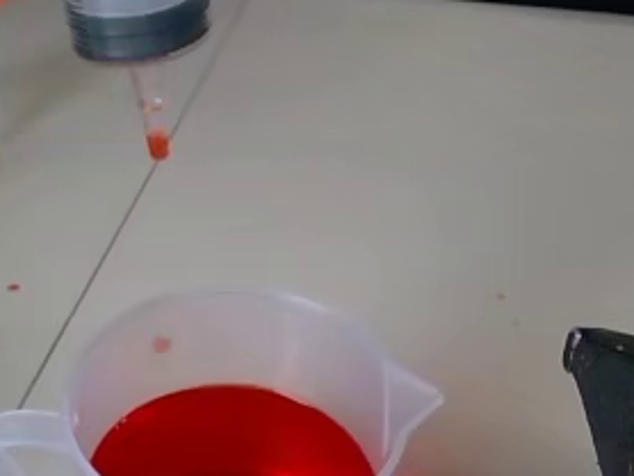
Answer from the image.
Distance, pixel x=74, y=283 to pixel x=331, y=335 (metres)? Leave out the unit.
0.202
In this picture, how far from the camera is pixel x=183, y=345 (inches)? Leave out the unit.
11.0
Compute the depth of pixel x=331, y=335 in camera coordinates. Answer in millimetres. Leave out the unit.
275
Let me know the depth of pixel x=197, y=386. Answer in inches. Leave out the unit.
11.3
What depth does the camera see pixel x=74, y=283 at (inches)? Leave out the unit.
17.1
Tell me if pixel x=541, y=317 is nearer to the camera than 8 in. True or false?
False
